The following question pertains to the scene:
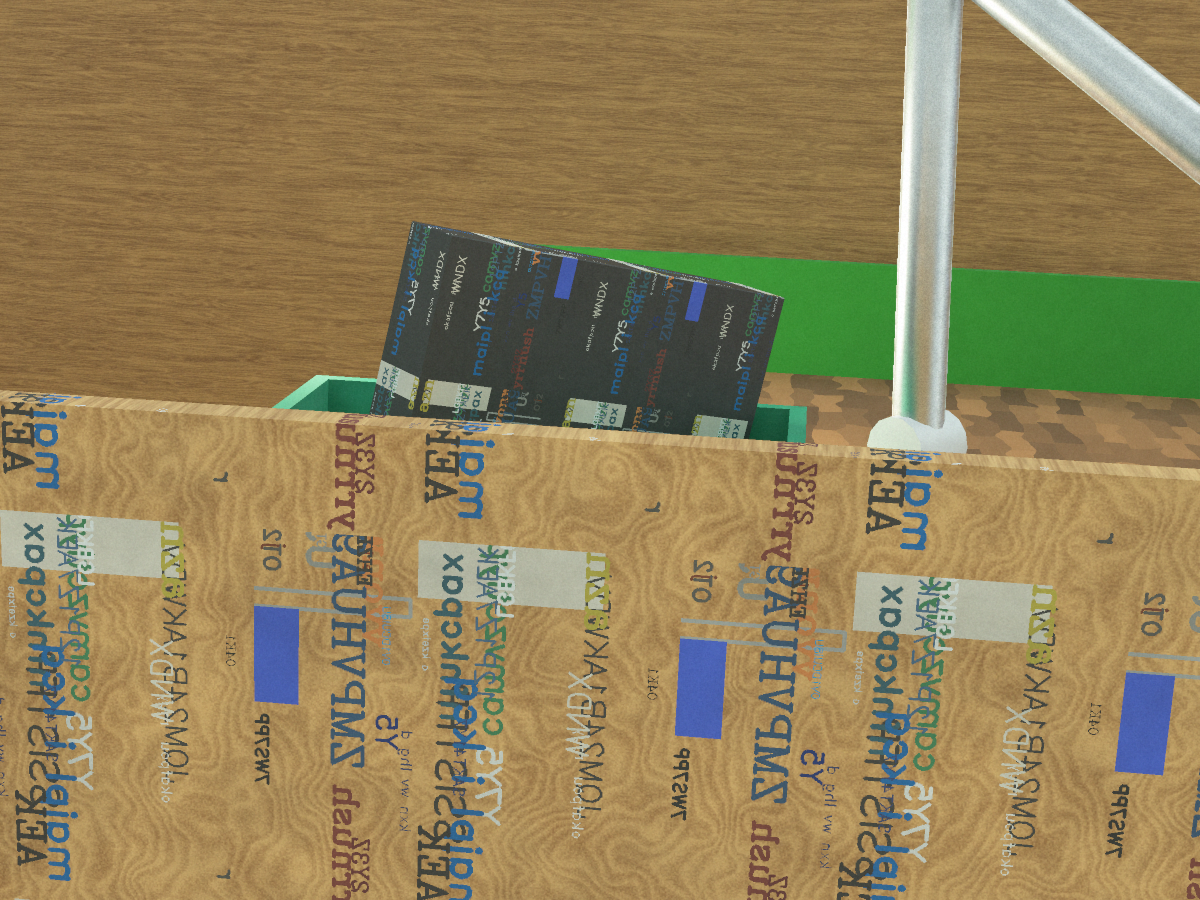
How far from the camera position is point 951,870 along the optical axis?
2.535ft

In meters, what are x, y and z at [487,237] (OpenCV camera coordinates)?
(-0.078, -0.147, 1.280)

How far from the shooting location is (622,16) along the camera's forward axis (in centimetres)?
427.7

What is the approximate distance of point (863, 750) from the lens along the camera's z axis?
76.5 cm

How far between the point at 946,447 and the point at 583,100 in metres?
2.941

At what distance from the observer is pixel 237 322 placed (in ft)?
15.075

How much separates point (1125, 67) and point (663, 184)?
3.015 meters

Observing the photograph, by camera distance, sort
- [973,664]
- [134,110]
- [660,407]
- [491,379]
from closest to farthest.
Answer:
1. [973,664]
2. [491,379]
3. [660,407]
4. [134,110]

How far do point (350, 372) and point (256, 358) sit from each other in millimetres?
242

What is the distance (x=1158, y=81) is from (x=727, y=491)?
765mm

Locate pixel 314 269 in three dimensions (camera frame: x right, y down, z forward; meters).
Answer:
(-0.698, -0.441, 4.532)

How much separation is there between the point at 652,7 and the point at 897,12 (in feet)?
1.827

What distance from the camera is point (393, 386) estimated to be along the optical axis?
1264 mm

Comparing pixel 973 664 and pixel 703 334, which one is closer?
pixel 973 664

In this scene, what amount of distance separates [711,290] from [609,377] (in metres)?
0.105

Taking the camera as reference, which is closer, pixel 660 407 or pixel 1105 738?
pixel 1105 738

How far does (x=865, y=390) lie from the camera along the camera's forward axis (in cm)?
264.2

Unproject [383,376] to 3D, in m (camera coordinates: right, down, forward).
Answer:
(-0.149, -0.051, 1.276)

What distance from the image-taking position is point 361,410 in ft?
4.945

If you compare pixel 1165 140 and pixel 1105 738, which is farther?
pixel 1165 140

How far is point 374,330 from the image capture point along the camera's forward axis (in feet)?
14.909

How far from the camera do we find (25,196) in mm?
4606

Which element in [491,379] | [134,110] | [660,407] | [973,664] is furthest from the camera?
[134,110]
